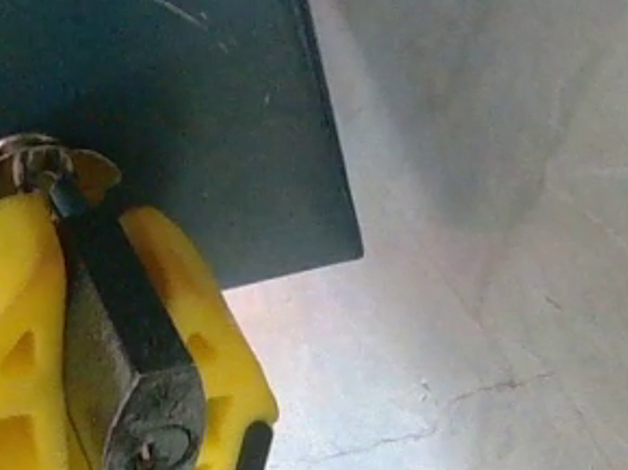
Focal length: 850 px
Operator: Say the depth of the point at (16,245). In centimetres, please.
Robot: around 11 centimetres
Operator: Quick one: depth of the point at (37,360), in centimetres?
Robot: around 11 centimetres
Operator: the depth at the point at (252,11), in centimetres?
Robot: around 11 centimetres
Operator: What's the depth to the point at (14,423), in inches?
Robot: around 4 inches
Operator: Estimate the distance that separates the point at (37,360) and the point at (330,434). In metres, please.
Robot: around 0.17 metres
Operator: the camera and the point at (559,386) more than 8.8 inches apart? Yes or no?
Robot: no
